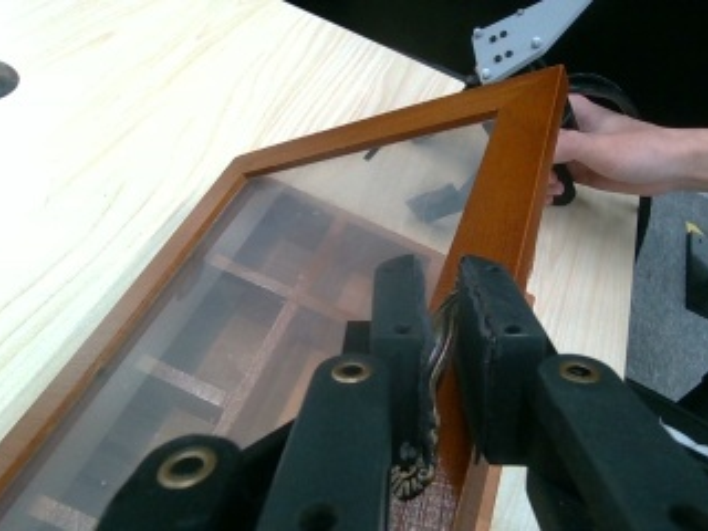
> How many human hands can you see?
One hand is visible.
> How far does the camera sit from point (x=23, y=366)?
270mm
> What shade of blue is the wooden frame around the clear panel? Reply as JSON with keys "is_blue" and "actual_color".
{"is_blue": false, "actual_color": "orange-brown"}
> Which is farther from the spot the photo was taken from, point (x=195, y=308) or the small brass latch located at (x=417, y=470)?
Point (x=195, y=308)
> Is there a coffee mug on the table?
No, there's no coffee mug in view.
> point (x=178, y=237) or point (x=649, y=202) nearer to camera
Point (x=178, y=237)
